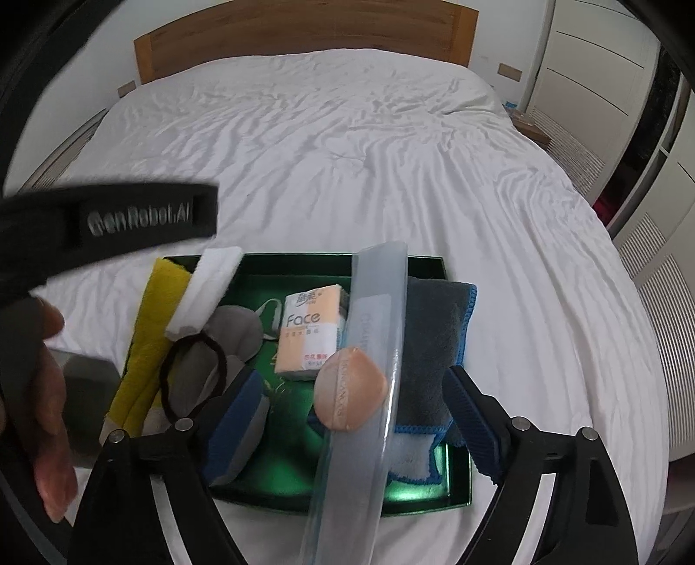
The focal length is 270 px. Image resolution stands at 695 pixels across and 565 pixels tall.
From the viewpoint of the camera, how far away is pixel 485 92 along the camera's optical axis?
569 millimetres

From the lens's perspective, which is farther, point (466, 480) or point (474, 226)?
point (474, 226)

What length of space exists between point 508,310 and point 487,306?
28 mm

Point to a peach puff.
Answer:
(348, 391)

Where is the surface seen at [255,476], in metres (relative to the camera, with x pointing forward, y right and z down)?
(0.181, -0.078, 0.149)

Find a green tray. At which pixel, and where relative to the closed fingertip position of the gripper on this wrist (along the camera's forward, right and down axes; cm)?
(304, 260), offset (13.1, -4.4, -7.1)

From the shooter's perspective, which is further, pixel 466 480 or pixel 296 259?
pixel 296 259

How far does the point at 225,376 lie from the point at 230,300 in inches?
3.94

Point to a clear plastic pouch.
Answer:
[374,326]

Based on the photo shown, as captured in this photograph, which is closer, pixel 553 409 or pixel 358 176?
pixel 553 409

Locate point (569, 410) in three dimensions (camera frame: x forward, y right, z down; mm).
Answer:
(198, 231, 120)

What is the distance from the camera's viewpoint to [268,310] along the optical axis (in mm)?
253

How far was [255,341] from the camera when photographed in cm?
23.1

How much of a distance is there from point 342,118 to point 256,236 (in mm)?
386

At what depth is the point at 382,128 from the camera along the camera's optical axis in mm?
477

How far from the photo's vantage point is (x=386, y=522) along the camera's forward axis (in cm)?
16.3

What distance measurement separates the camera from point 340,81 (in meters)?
0.635

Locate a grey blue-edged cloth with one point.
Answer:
[435, 339]

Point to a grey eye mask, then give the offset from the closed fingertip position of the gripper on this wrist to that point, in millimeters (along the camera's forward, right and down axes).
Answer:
(230, 330), offset (87, -102, -7)

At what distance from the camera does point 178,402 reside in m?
0.167

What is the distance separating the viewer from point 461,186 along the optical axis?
14.53 inches

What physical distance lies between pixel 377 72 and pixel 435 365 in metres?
0.884

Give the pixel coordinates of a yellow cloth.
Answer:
[148,348]
